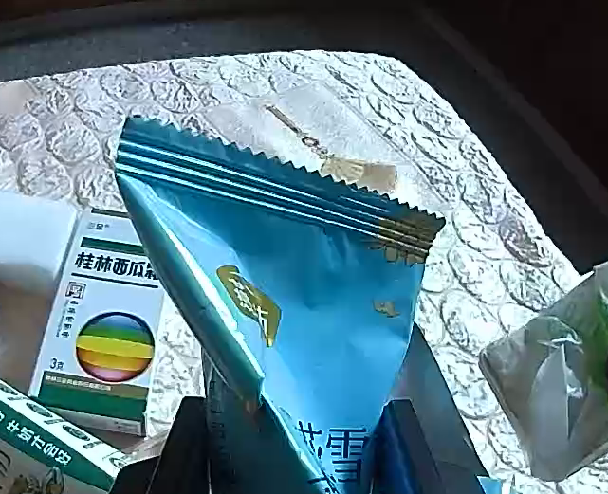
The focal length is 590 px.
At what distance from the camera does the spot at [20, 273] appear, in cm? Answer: 25.1 cm
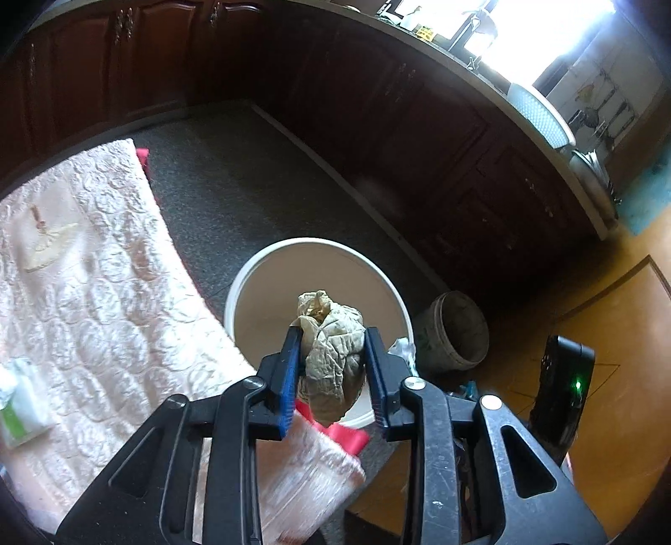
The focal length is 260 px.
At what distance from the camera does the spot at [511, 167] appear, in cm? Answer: 67.9 cm
